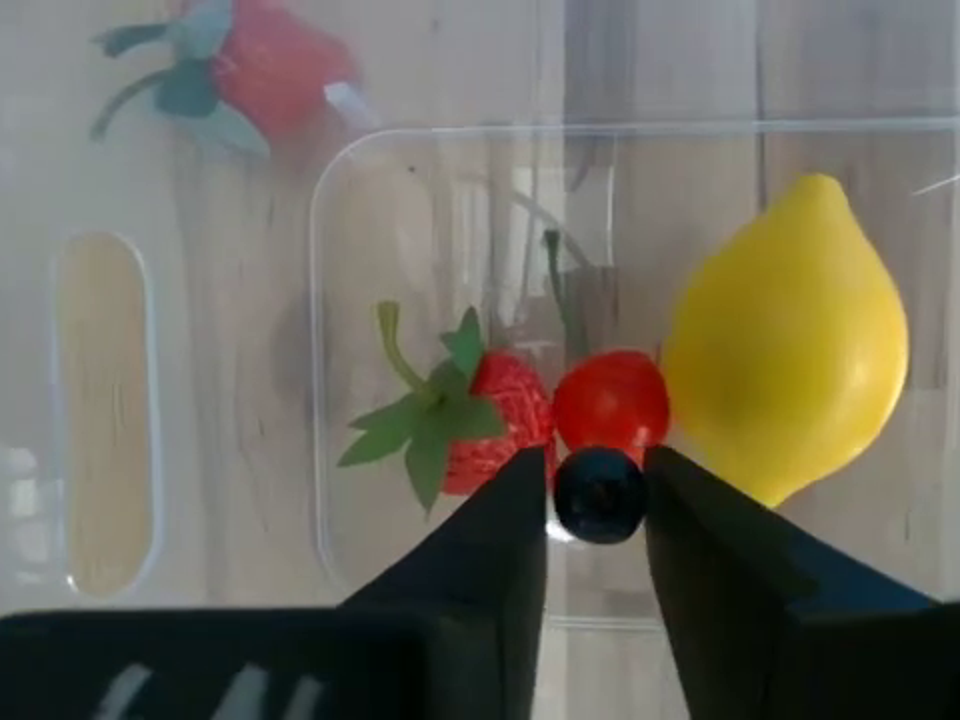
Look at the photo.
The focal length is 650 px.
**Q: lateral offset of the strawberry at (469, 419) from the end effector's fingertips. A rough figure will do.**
1 inch to the left, more or less.

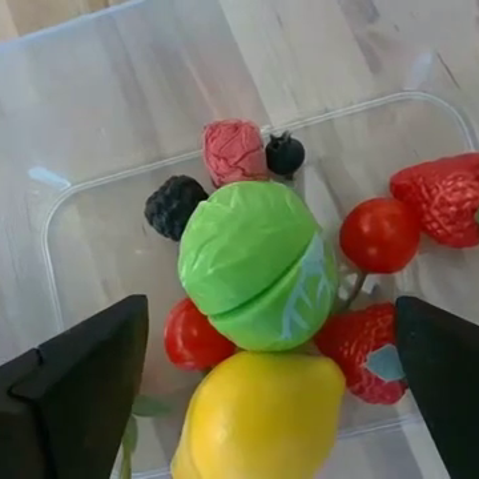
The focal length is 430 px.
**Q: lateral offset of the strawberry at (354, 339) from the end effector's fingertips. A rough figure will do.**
1 inch to the right, more or less.

